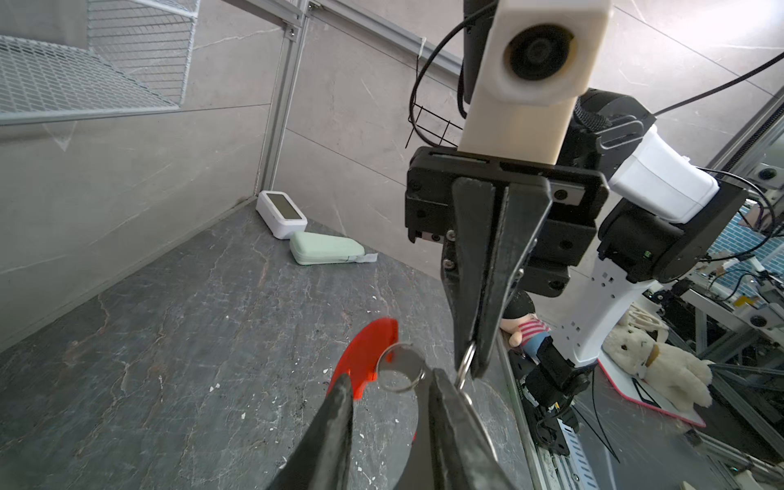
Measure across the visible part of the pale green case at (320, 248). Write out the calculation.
Actual span ~ 17.6 cm
Edge pixels: (290, 248), (364, 248)
Span in the image = 364 - 290 = 74 px
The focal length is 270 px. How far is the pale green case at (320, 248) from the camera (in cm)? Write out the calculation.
Distance from the camera = focal length * actual span / span in the image = 270 * 17.6 / 74 = 64.2 cm
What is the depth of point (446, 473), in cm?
6.4
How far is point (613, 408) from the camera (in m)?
0.651
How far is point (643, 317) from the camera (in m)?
0.955
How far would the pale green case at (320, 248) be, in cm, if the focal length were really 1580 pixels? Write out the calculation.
Distance from the camera = focal length * actual span / span in the image = 1580 * 17.6 / 74 = 375.8 cm
